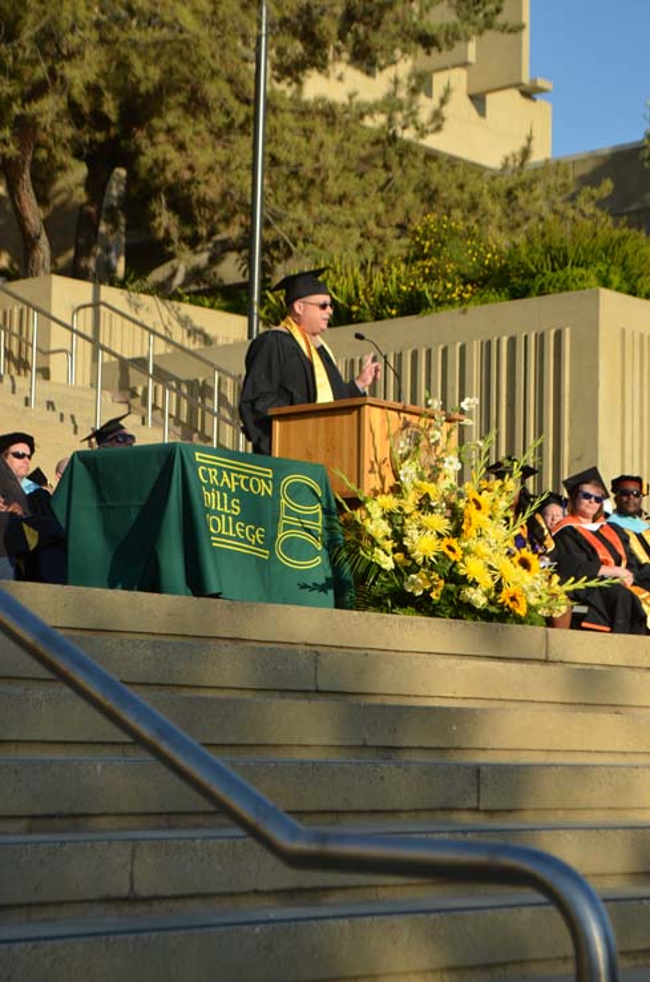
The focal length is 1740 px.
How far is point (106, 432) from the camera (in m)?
11.898
